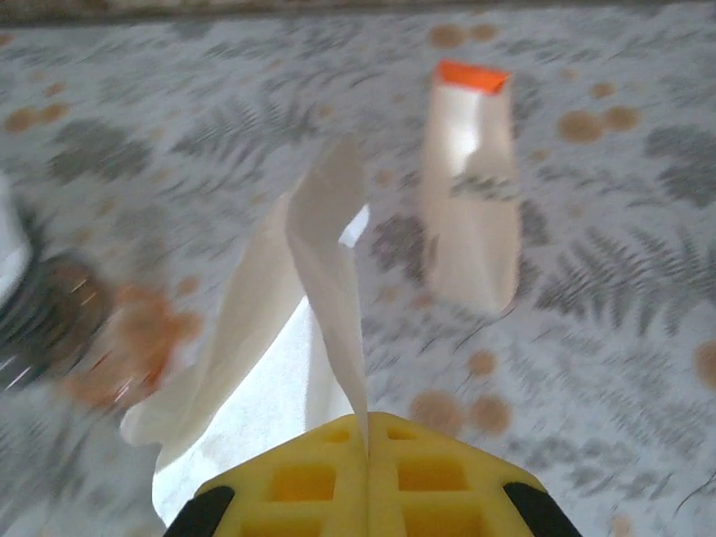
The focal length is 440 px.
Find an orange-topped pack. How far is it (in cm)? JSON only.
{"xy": [470, 213], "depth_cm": 38.4}
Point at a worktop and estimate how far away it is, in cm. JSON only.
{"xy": [627, 336], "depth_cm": 33.5}
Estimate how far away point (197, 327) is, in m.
0.376
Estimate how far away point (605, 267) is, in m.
0.359
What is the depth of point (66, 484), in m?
0.335
